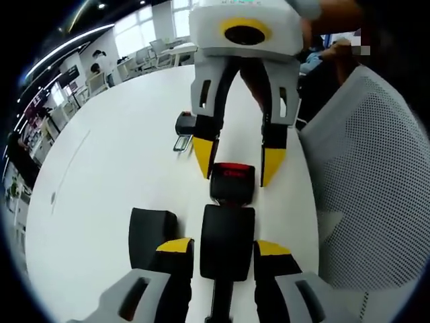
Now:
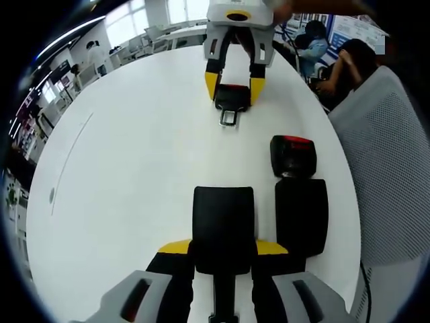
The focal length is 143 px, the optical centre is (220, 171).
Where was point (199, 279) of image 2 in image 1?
hidden
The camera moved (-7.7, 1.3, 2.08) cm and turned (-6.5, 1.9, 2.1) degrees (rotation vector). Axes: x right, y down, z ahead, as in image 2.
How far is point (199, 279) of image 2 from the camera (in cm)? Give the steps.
In image 1: hidden, so can't triangulate
Estimated depth ≈ 10.8 cm
